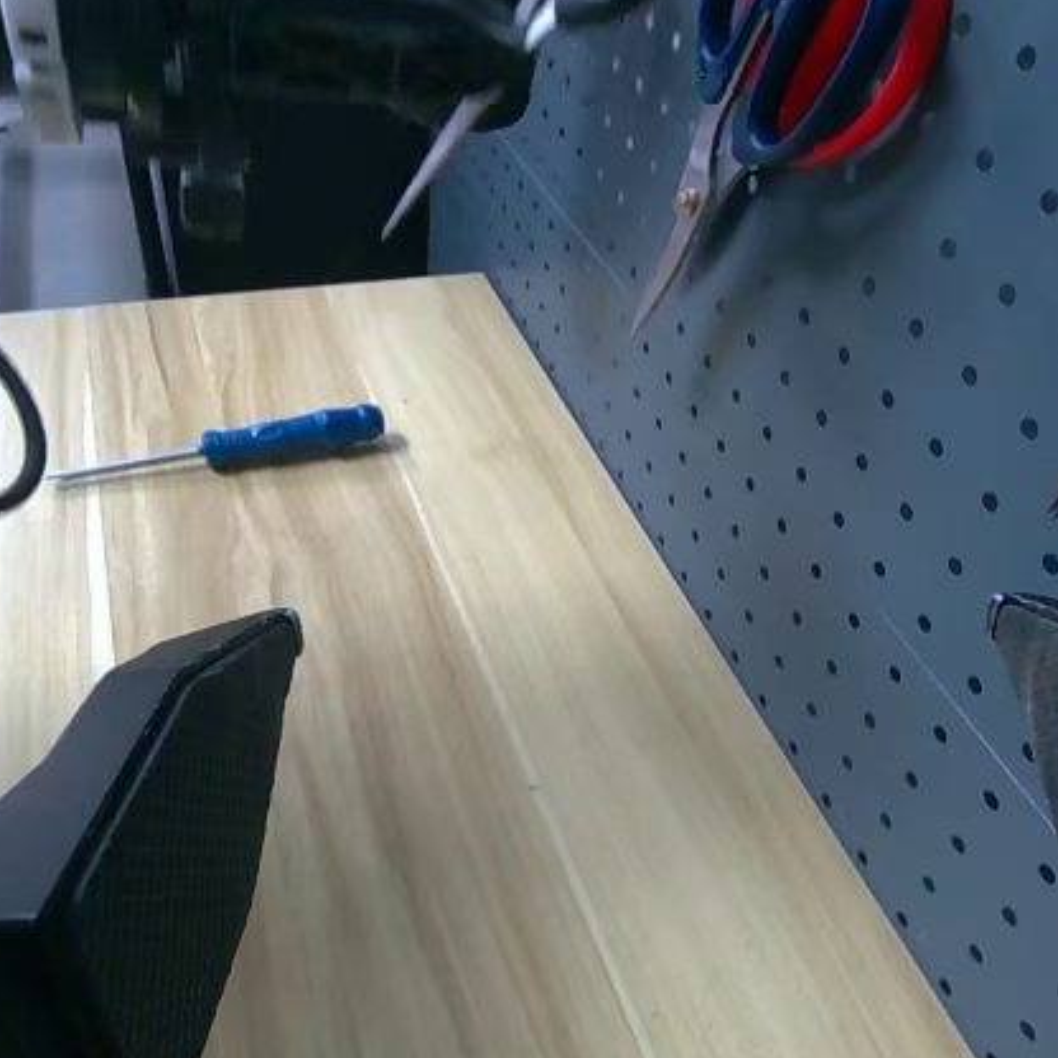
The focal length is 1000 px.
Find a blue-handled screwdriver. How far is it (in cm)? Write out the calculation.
Location: (311, 436)
Opposite edges: (58, 481), (383, 422)
Size in the image = √((383 - 58)² + (481 - 422)²) = 330 px
Actual size ≈ 15.0 cm
Depth = focal length × actual size / size in the image = 1000 × 15.0 / 330 = 45.5 cm
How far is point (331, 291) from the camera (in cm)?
60.6
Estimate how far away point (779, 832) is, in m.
0.353
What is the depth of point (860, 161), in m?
0.288
